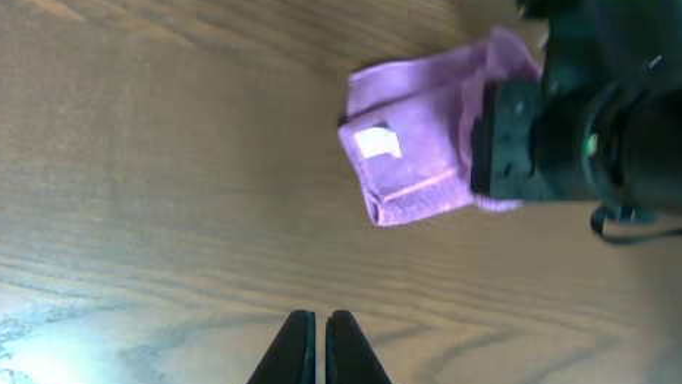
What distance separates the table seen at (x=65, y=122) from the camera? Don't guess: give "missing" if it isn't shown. I'd say 299mm.
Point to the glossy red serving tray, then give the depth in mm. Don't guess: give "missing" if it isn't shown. missing
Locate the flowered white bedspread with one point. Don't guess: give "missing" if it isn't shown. missing
